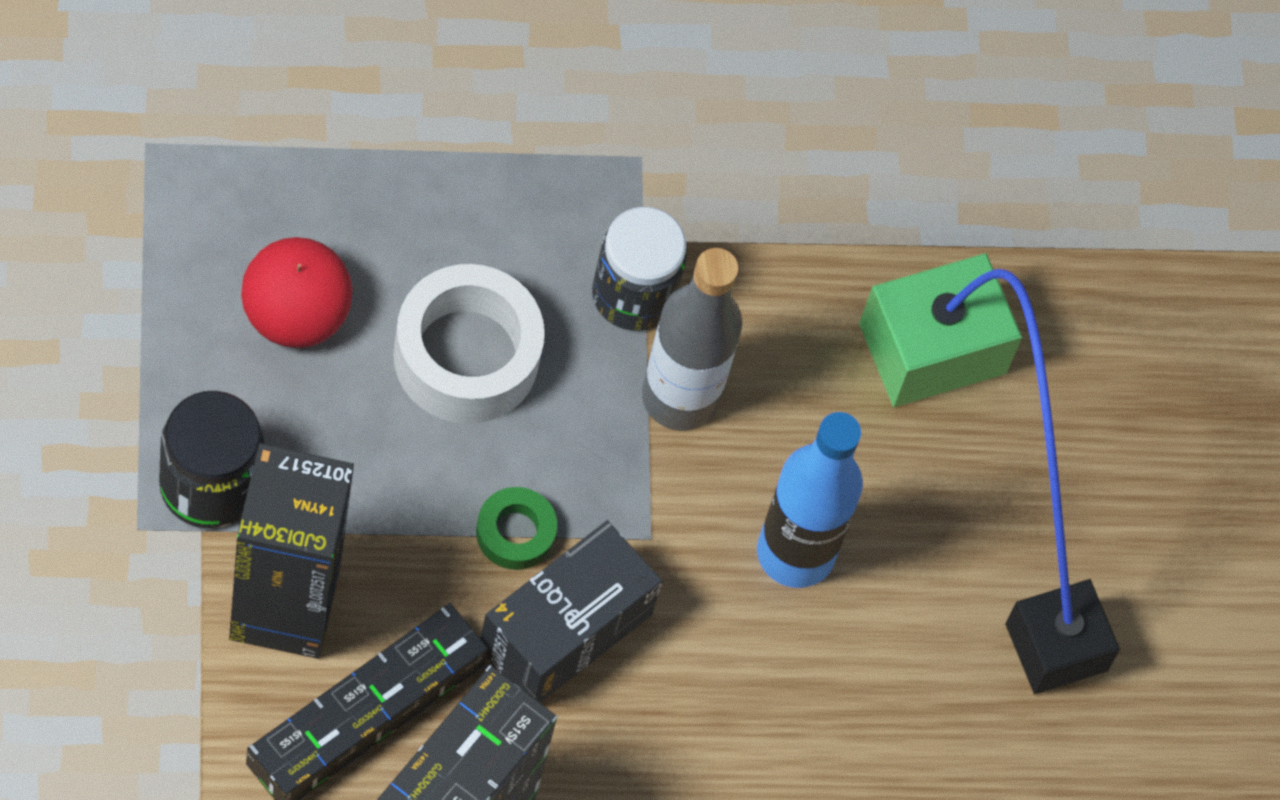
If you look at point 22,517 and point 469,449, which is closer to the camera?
point 469,449

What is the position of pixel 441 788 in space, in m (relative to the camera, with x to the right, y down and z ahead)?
(-0.137, 0.268, 3.331)

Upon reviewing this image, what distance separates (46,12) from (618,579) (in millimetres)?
1363

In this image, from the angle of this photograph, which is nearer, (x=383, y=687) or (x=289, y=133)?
(x=383, y=687)

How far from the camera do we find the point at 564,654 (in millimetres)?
3505

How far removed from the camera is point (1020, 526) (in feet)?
12.017

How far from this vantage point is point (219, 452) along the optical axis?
11.514 ft

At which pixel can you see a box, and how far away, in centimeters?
(570, 612), 351.9 centimeters

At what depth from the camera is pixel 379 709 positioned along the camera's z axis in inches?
138.16

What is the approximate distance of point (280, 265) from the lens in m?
3.600

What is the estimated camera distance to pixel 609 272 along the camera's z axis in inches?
142.63

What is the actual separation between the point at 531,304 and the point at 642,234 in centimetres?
10.1

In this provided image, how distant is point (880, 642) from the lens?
3613 millimetres

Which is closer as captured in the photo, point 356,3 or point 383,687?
point 383,687

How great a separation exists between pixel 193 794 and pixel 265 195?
85.0 cm

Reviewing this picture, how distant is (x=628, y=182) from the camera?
3.741 m

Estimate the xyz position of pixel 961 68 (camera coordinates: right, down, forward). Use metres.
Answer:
(0.316, -0.326, 4.751)

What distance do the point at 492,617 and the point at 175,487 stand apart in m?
0.253
